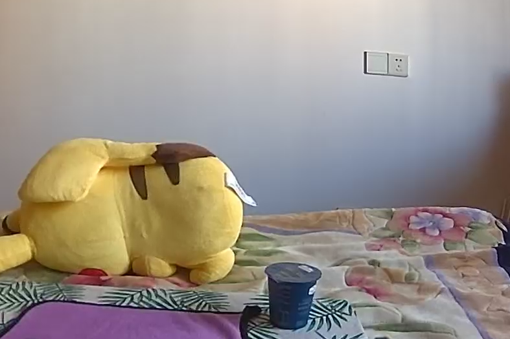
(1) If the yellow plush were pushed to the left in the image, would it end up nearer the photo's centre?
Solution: no
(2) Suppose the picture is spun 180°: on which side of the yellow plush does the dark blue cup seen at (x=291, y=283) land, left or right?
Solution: left
